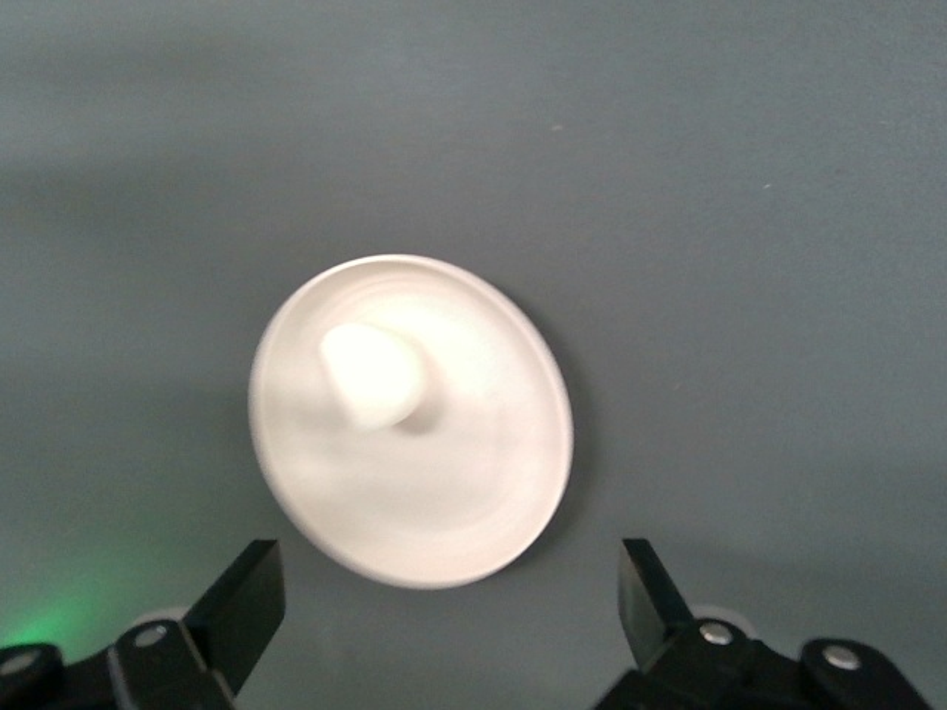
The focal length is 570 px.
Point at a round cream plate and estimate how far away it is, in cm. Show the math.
Pixel: (412, 417)
Opposite edges: (289, 299), (532, 542)
Size in pixels = sqrt((532 - 289)**2 + (542 - 299)**2) = 344 px
Actual size ~ 20.0 cm
Depth = focal length * actual size / size in pixels = 570 * 20.0 / 344 = 33.1 cm
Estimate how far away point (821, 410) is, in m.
0.29
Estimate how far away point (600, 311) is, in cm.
31.6
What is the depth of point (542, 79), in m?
0.30
